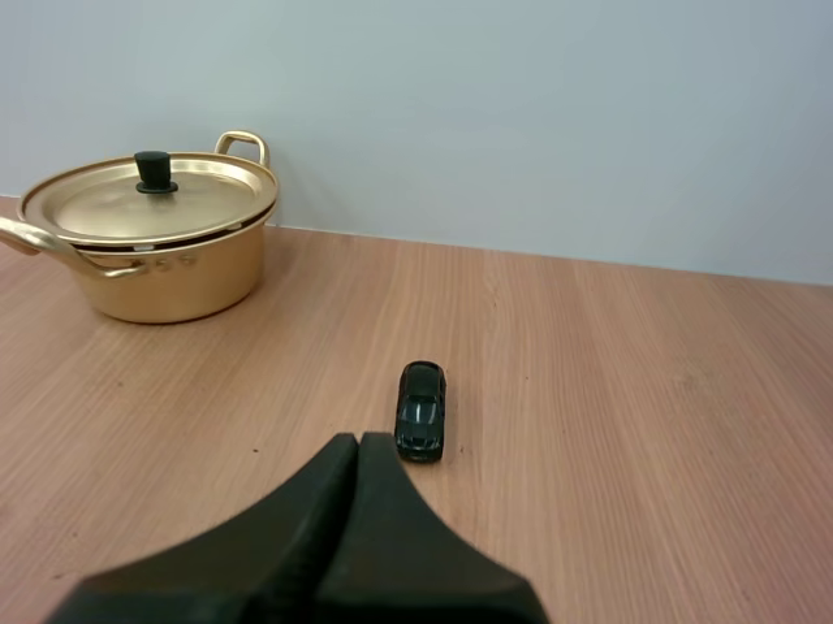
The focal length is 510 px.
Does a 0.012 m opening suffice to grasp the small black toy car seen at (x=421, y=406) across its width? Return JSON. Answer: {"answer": false}
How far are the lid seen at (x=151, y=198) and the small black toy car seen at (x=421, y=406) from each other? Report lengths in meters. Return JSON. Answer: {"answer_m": 0.239}
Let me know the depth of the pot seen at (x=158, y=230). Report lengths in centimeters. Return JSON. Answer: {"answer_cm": 31.5}
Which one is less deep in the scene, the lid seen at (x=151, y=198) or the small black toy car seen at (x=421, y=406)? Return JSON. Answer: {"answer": "small black toy car"}
